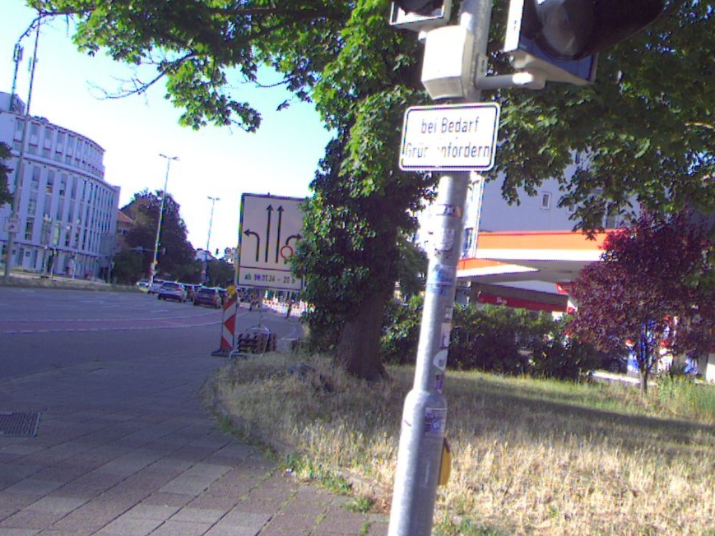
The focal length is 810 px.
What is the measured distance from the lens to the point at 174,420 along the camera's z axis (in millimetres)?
8675

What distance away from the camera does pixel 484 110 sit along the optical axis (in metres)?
2.76

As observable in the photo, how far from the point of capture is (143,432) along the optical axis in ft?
26.0

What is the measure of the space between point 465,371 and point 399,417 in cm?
854

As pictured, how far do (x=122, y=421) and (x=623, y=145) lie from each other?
555 cm

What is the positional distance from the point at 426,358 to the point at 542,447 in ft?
35.1

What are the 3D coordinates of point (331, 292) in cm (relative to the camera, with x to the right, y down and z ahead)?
(-34, 33, 1164)

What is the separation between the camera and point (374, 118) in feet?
24.5

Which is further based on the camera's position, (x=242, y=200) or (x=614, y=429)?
(x=242, y=200)

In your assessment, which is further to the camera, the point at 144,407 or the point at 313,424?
the point at 144,407

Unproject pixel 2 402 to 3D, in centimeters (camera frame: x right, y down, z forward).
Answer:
(-367, 138, 912)

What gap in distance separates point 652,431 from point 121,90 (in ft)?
27.9

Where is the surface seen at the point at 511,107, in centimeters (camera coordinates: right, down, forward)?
(53, -53, 278)

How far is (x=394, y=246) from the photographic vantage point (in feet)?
38.5

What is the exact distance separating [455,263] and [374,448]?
3847cm

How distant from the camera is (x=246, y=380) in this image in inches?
459

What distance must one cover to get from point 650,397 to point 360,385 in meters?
6.86

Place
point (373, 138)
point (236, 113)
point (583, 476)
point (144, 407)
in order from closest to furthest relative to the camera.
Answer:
point (583, 476) < point (373, 138) < point (144, 407) < point (236, 113)

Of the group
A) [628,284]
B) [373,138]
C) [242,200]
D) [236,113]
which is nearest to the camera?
[373,138]

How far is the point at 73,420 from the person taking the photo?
8271 mm

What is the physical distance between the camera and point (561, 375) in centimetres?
1809

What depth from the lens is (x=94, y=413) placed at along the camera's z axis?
8856 millimetres

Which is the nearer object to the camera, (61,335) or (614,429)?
(614,429)
